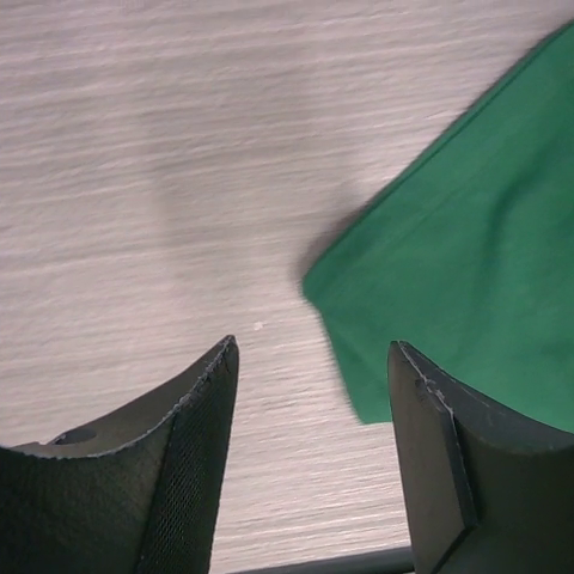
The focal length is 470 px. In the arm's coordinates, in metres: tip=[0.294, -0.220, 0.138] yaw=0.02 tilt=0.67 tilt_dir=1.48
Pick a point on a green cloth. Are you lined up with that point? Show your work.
Green cloth: pixel (535, 254)
Going straight down, the gripper lands at: (301, 278)
Offset right in the image ~ 0.136 m
Offset up in the image ~ 0.012 m
Image right, in the arm's axes = (cos(yaw), sin(yaw)) = (cos(0.02), sin(0.02)) = (1.000, 0.020)
Image up, in the arm's axes = (-sin(yaw), cos(yaw)) = (-0.020, 1.000)
Move = offset right * image right + offset up * image up = 0.136 * (1.000, 0.020) + 0.012 * (-0.020, 1.000) = (0.136, 0.015) m
Target = tip + move = (0.294, -0.220) + (0.136, 0.015) = (0.430, -0.205) m
Length of the move = sqrt(0.136**2 + 0.015**2) = 0.137 m
Lined up (within 0.02 m)? 0.137 >= 0.02, so no
